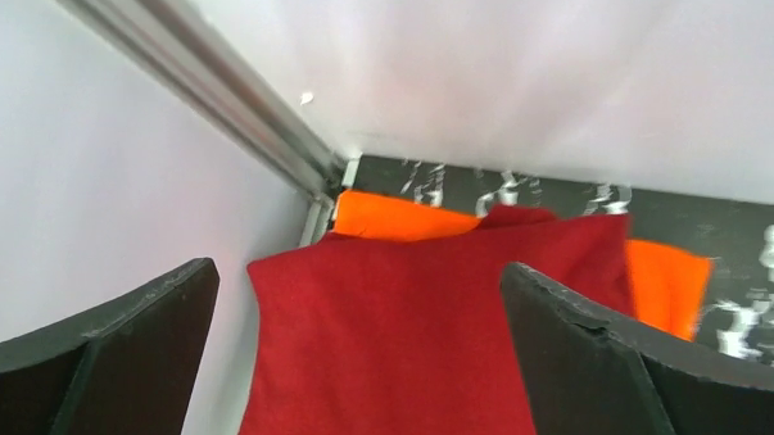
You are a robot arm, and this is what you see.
[request] How far must I push the gripper forward so the fingertips line up with the red cloth located at <387, 411>? In cm, please. Number only.
[reply] 1.7
[request] Lateral shift needed to align the end effector with the red cloth located at <387, 411>? In cm, please. Number only. Use signs: + is right.
[reply] 1.4
